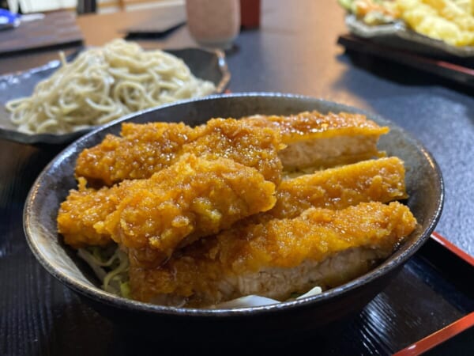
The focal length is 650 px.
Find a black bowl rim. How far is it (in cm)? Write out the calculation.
Position in the image: (238, 310)
Opposite edges: (32, 250), (440, 212)
Size in the image = sqrt((440 - 32)**2 + (250 - 212)**2) = 410 px
Actual size ~ 14.1 cm
Distance from the camera = focal length * actual size / size in the image = 650 * 14.1 / 410 = 22.4 cm
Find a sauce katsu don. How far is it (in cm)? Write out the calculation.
Position in the image: (237, 206)
Opposite edges: (57, 221), (408, 196)
Size in the image = sqrt((408 - 57)**2 + (221 - 196)**2) = 352 px
Actual size ~ 13.8 cm
Distance from the camera = focal length * actual size / size in the image = 650 * 13.8 / 352 = 25.5 cm
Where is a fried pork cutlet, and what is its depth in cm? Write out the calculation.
Position in the image: (287, 198)
Opposite edges: (58, 219), (404, 179)
Size in the image = sqrt((404 - 58)**2 + (219 - 179)**2) = 348 px
Actual size ~ 14.6 cm
Distance from the camera = focal length * actual size / size in the image = 650 * 14.6 / 348 = 27.3 cm
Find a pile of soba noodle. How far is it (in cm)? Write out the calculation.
Position in the image: (104, 89)
Opposite edges: (9, 111), (188, 68)
Size in the image = sqrt((188 - 9)**2 + (111 - 68)**2) = 184 px
Actual size ~ 13.2 cm
Distance from the camera = focal length * actual size / size in the image = 650 * 13.2 / 184 = 46.6 cm
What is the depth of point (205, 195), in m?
0.239
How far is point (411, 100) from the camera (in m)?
0.472
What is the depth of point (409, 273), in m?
0.290
